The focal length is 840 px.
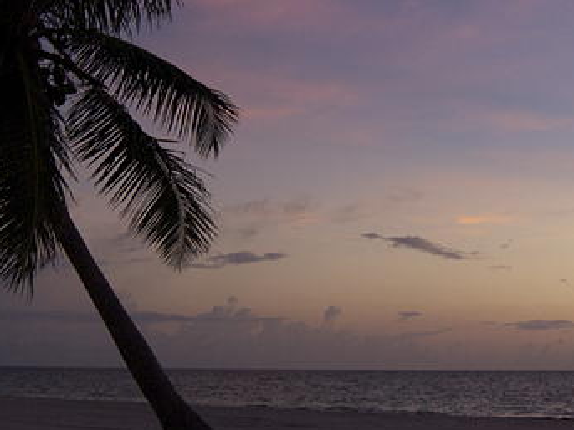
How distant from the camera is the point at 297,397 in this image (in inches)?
2338

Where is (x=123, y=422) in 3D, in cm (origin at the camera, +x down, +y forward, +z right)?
(594, 2565, -461)

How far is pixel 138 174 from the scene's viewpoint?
11564 mm

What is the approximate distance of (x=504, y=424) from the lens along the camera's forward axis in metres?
27.0

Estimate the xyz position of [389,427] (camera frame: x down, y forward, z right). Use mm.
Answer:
(6246, 25242, 3103)

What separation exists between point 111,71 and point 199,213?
225 centimetres

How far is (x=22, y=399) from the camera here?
37.7 meters

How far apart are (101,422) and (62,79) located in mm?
16320

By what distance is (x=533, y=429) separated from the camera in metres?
24.6

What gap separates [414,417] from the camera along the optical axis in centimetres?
3016

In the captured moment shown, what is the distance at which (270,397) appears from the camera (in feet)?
195

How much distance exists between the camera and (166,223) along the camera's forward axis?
1176cm

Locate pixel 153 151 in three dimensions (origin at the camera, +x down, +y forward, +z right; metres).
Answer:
(-0.87, 11.54, -1.75)

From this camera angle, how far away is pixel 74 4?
11.2 meters

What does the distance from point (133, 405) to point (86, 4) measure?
25.8m
